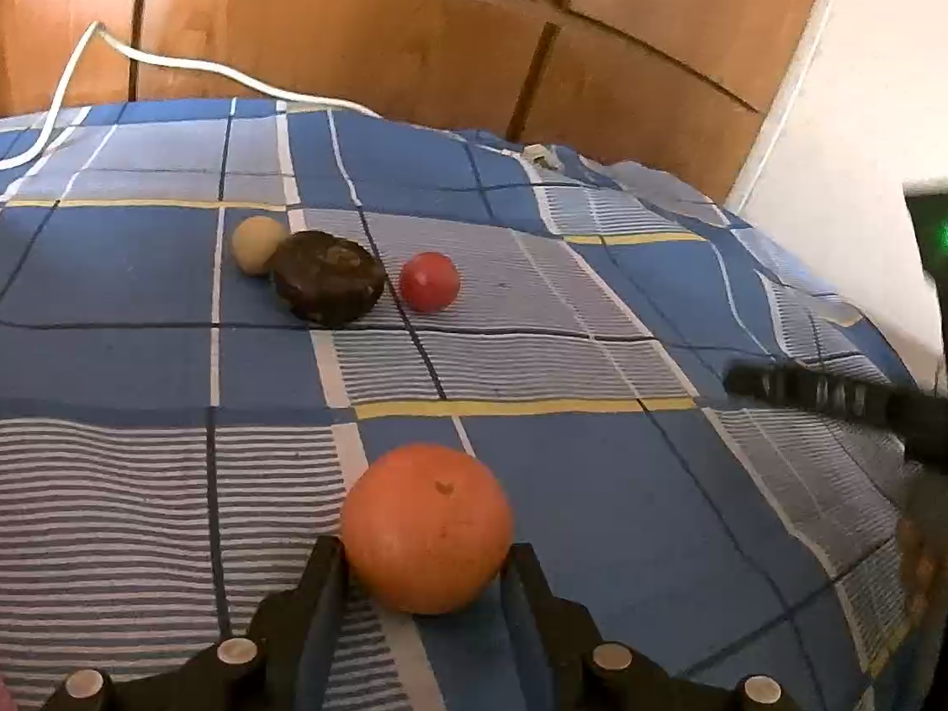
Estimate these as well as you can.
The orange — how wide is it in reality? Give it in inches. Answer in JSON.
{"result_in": 1.5}
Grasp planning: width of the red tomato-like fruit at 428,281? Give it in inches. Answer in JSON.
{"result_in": 1.0}
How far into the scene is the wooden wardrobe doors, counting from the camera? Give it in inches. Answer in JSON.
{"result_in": 13.9}
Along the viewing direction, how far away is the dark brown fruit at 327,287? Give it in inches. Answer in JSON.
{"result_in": 7.1}
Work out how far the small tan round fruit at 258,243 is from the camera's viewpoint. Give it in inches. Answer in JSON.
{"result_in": 7.5}
